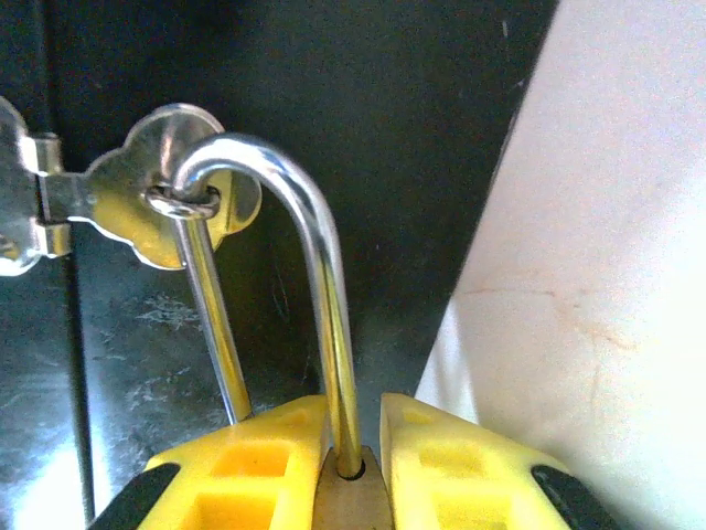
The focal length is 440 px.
the depth at the spot at (119, 339) (cm)? Roughly is fine. Say it as you would aloud. Nine centimetres.
How far is the metal hasp @ (145, 211) from where the picture was taken (cm)? Roughly is fine. Say it as you would aloud. Seven centimetres.
What's the depth of the padlock @ (353, 500) in this frame (cm)? Roughly is fine. Say it as you would aloud. Seven centimetres.
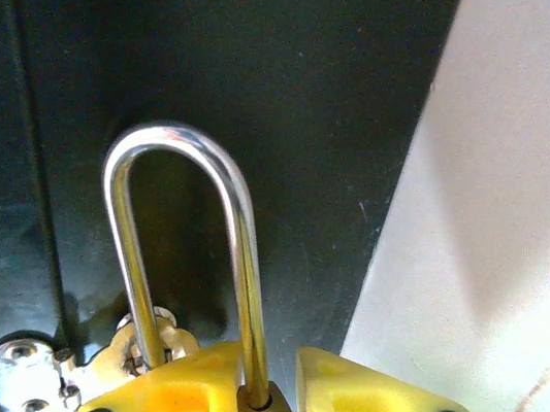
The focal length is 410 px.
the depth at the painted box @ (284, 78) (cm)? Roughly is fine. Say it as you would aloud. Eight centimetres.
How far is the padlock @ (245, 285) from where the picture was taken (cm)? Roughly is fine. Say it as you would aloud. Eight centimetres.
What's the depth of the spot at (386, 54) in this frame (cm)? Roughly is fine. Say it as you would aloud. Eight centimetres.
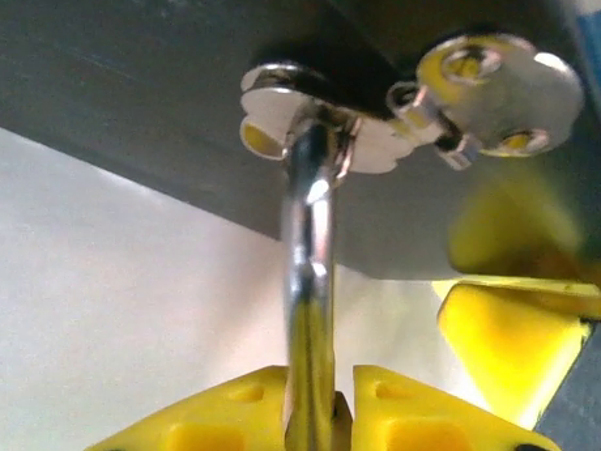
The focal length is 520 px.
the depth at the spot at (280, 85) (cm)? Roughly is fine. Say it as you would aloud. Six centimetres.
How far is the spot at (72, 409) from where the picture was taken (cm)? Roughly is fine. Say it as you would aloud. Ten centimetres.
What's the depth of the silver hasp plate @ (497, 98) in this frame (cm)? Roughly is fine. Say it as you would aloud. Six centimetres.
